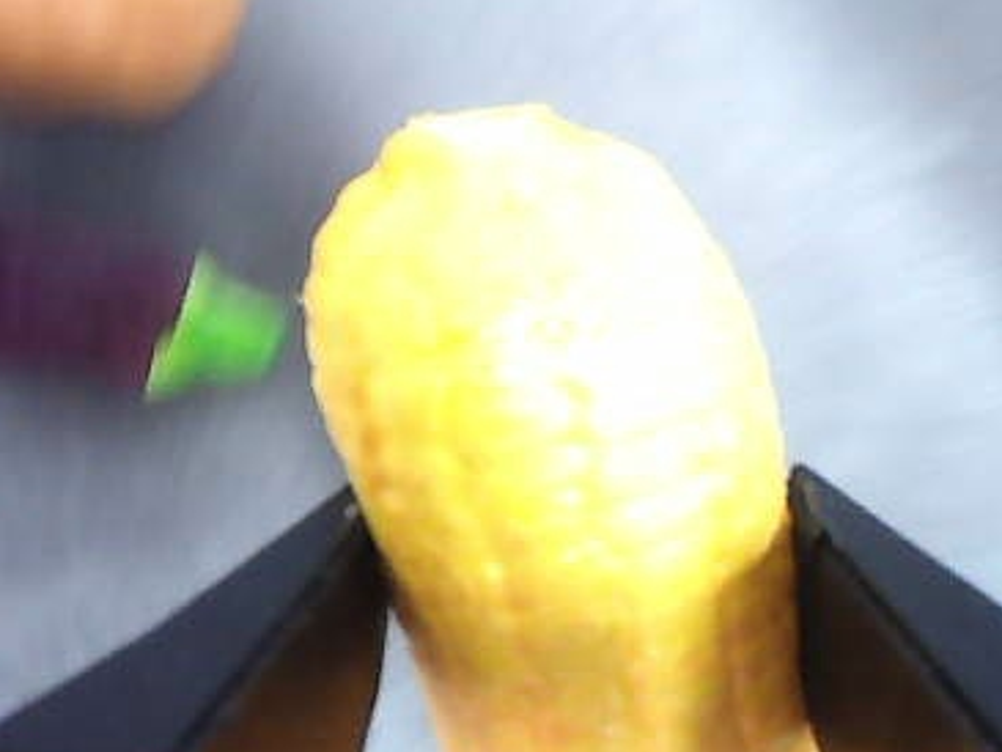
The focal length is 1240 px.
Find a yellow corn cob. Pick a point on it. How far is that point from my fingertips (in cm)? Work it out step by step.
Where the fingertips would meet: at (588, 509), depth ~ 13.3 cm
Yellow corn cob: at (542, 371), depth ~ 12.9 cm
Forward = object depth - fingertip depth = 12.9 - 13.3 = -0.4 cm
Right of the fingertips ~ -0.5 cm
Down from the fingertips ~ -1.5 cm
Distance = sqrt(forward**2 + right**2 + down**2) = sqrt((-0.4)**2 + (-0.5)**2 + (-1.5)**2) = 1.6 cm
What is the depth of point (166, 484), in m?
0.294
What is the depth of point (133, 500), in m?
0.290
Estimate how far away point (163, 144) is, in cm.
32.4
